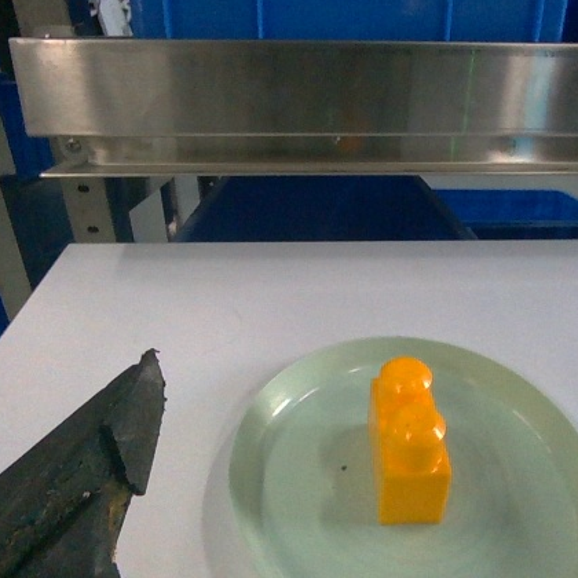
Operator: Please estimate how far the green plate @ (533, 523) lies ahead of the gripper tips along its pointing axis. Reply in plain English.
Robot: The axial distance from the jaws to the green plate @ (533, 523) is 8.9 cm.
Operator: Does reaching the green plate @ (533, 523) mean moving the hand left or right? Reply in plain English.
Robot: The side of the gripper that the green plate @ (533, 523) is on is the right.
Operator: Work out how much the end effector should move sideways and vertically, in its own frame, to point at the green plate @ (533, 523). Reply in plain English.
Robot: In the end effector's frame, pointing the fingers straight at the green plate @ (533, 523) calls for a shift of 8.4 cm to the right and 17.2 cm down.
